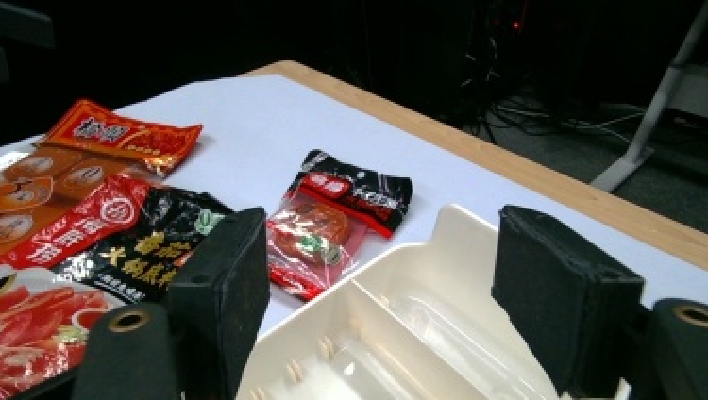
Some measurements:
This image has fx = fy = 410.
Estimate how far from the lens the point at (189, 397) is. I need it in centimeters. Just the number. 6.9
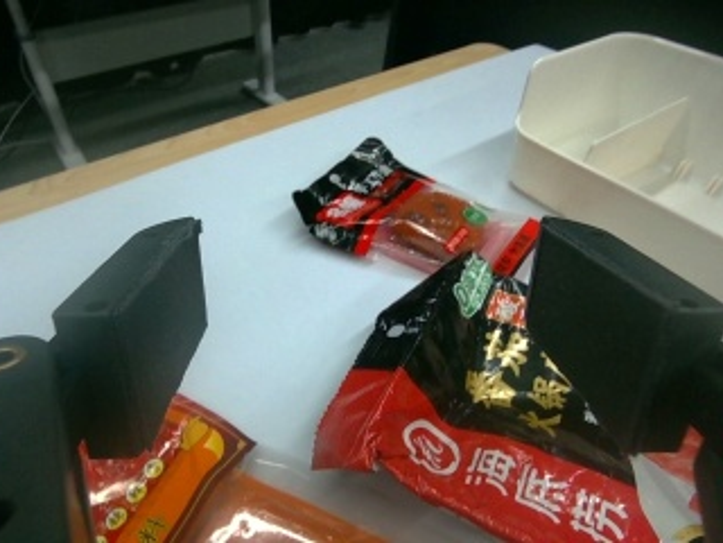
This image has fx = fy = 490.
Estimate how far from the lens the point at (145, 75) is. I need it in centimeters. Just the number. 201.6
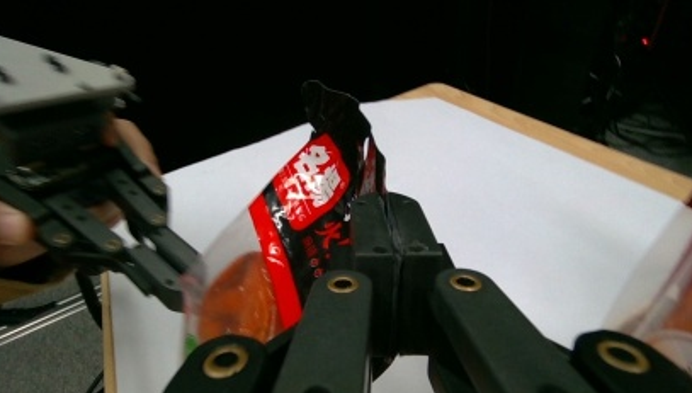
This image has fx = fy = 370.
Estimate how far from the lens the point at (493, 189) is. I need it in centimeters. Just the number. 40.1
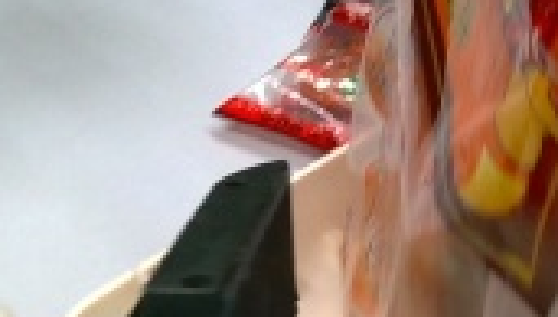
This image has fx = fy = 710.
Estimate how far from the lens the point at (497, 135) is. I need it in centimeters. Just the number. 9.0
